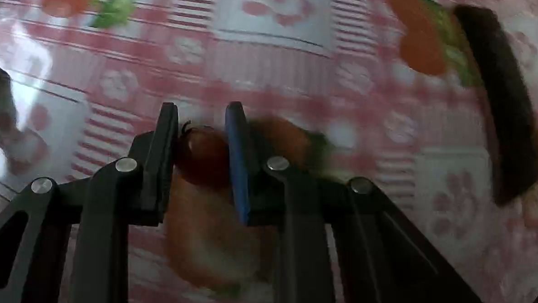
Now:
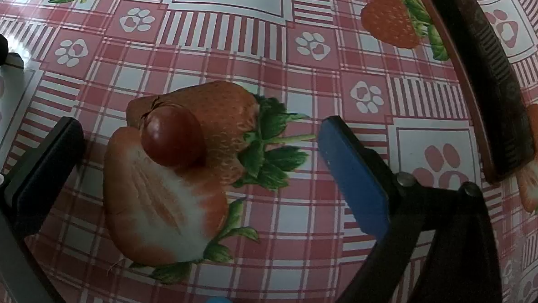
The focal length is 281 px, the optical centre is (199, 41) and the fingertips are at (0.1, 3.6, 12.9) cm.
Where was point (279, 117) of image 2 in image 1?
[325, 150]
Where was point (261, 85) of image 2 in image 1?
[308, 120]
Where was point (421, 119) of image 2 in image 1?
[445, 146]
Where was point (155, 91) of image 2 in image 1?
[212, 127]
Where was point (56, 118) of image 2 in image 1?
[108, 154]
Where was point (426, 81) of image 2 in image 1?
[451, 110]
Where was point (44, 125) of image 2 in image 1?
[97, 160]
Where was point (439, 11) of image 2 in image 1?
[468, 37]
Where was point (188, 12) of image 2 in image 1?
[236, 42]
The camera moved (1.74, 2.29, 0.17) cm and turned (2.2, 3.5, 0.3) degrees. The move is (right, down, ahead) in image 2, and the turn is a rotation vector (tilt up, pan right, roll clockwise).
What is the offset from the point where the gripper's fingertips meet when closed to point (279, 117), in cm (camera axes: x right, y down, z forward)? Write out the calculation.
Match in image 1: (325, 150)
Lens distortion: too large to triangulate
Depth by eye: about 11.8 cm
Right of the camera: about 3.6 cm
Down from the camera: about 3.4 cm
From the fingertips = (right, down, depth) - fingertips = (3.6, 3.4, 11.8) - (0.1, 3.6, 12.9) = (3.5, -0.2, -1.1) cm
Between the fingers? maybe
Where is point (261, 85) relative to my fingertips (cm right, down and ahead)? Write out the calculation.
Match in image 1: (308, 120)
Lens distortion: too large to triangulate
Depth by eye: about 12.7 cm
Right of the camera = (x - centre x) * depth / focal length = (261 - 199) * 12.7 / 281 = 2.8 cm
Down from the camera = (y - centre y) * depth / focal length = (85 - 41) * 12.7 / 281 = 2.0 cm
From the fingertips = (right, down, depth) - fingertips = (2.8, 2.0, 12.7) - (0.1, 3.6, 12.9) = (2.7, -1.6, -0.2) cm
Between the fingers? maybe
